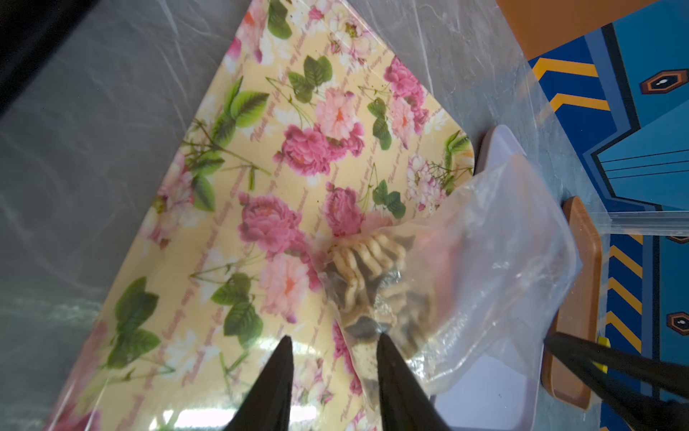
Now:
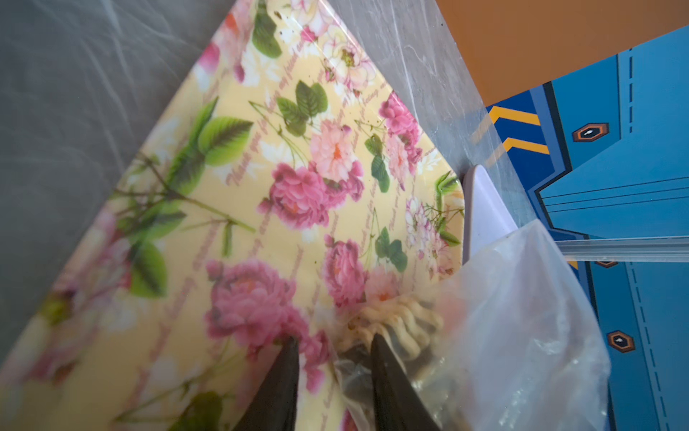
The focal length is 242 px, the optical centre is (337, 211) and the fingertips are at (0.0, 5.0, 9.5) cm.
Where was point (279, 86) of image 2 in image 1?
[289, 62]
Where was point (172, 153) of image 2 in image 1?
[213, 119]
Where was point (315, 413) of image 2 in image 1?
[315, 306]
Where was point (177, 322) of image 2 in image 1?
[221, 228]
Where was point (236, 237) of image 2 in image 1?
[258, 178]
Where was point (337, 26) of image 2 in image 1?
[339, 3]
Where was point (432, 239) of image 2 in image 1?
[436, 194]
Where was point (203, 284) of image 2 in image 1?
[236, 206]
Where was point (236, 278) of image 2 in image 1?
[258, 205]
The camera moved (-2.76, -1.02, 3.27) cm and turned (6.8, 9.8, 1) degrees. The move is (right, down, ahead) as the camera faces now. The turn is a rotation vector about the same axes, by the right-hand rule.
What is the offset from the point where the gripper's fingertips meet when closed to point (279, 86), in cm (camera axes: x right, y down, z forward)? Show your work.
Same point in image 1: (289, 62)
Lens distortion: small
Corrected for the turn = (289, 62) rotated by (-6.8, -9.8, -1) degrees = (246, 94)
Shift in x = 246 - 279 = -33 px
Pixels from centre = 246 - 337 = -91 px
Depth = (focal length * move right - pixels from centre * move ahead) / shift = (242 * (-2.76) - (-91) * 3.27) / (-33) = (-667.92 - (-297.57)) / (-33) = -370.35 / (-33) = 11.2 cm
Right of the camera ~ -2.7 cm
Down from the camera ~ -5.4 cm
From the fingertips = (right, down, depth) - fingertips = (-2.7, -5.4, 11.2) - (0.0, 5.0, 9.5) = (-2.7, -10.4, 1.7) cm
Is that point where the fingertips would close? no
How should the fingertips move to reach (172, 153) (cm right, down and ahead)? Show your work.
Same point in image 1: (213, 119)
Lens distortion: small
Corrected for the turn = (213, 119) rotated by (-6.8, -9.8, -1) degrees = (160, 145)
Shift in x = 160 - 172 = -12 px
Pixels from centre = 160 - 337 = -177 px
Depth = (focal length * move right - pixels from centre * move ahead) / shift = (242 * (-2.76) - (-177) * 3.27) / (-12) = (-667.92 - (-578.79)) / (-12) = -89.13 / (-12) = 7.4 cm
Right of the camera = (x - centre x) * depth / focal length = (172 - 337) * 7.4 / 242 = -5.0 cm
Down from the camera = (y - centre y) * depth / focal length = (153 - 211) * 7.4 / 242 = -1.8 cm
From the fingertips = (right, down, depth) - fingertips = (-5.0, -1.8, 7.4) - (0.0, 5.0, 9.5) = (-5.0, -6.8, -2.1) cm
Is that point where the fingertips would close? no
